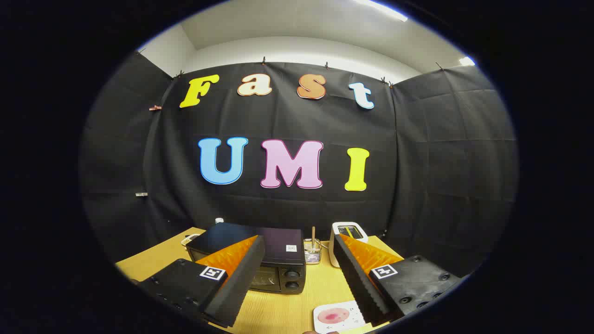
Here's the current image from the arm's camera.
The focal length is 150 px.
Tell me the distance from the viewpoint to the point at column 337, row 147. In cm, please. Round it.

91

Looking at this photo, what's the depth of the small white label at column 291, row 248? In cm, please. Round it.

36

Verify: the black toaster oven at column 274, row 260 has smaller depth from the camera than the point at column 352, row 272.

no

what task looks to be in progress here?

unclear, gripper is open over a tabletop

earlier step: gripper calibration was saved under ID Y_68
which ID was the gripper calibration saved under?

Y_68

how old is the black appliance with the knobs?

can't tell from the photo

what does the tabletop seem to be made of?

It looks like light-coloured wood or a wood-effect board.

